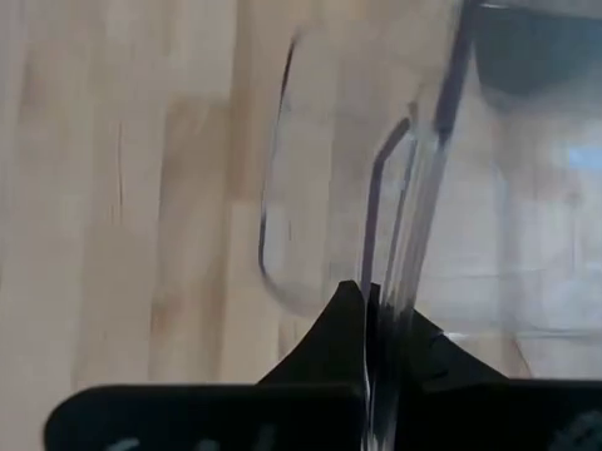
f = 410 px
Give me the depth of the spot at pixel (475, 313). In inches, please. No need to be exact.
14 inches.
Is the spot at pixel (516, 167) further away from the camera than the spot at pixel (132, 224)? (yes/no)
Yes.
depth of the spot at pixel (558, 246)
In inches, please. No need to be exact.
16 inches.
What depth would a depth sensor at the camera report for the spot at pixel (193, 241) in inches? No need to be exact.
12 inches.
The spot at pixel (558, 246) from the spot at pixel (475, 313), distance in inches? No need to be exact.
5 inches.
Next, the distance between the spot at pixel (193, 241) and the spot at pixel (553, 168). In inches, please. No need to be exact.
14 inches.
